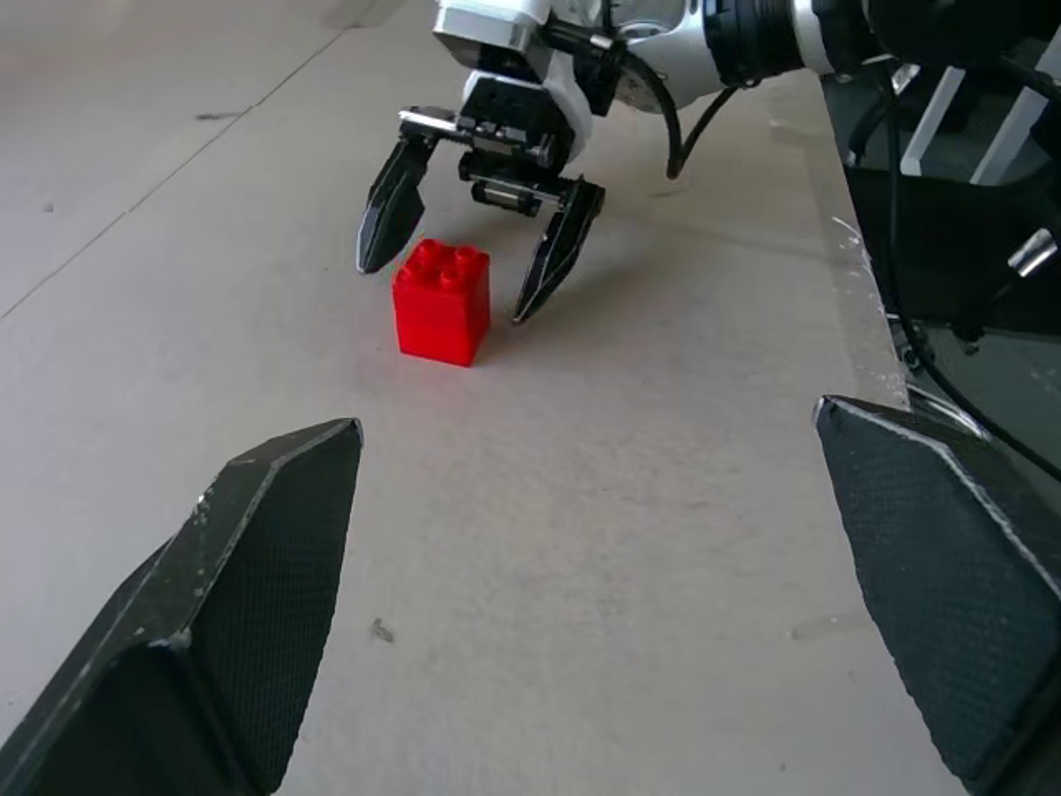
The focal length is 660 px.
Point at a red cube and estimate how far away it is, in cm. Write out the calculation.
Location: (441, 299)
Endpoints: (440, 242), (440, 362)
Span in the image = 362 - 242 = 120 px
Physical span ≈ 5.1 cm
Distance = focal length × physical span / span in the image = 660 × 5.1 / 120 = 28.0 cm
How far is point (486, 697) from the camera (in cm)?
19.2
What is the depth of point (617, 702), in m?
0.193
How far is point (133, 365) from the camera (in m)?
0.280
